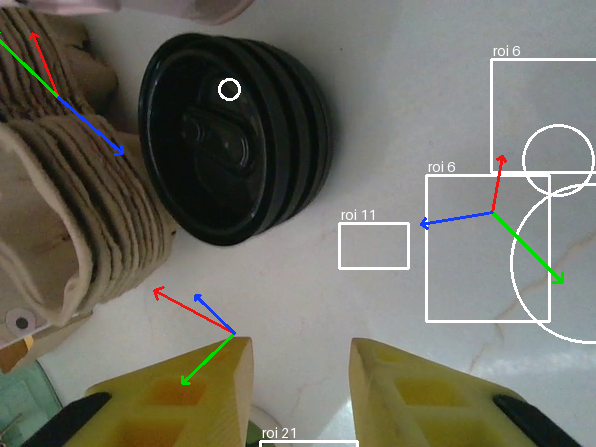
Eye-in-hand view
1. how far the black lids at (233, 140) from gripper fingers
About 109 millimeters.
